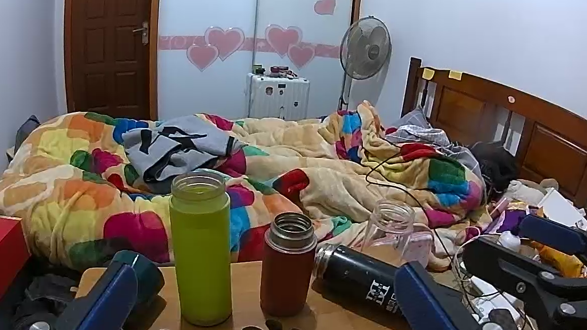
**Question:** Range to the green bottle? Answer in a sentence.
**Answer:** From the lens, the green bottle is about 11.3 inches away.

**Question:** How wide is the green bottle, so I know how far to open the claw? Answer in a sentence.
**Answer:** For the green bottle, the width is 2.3 inches.

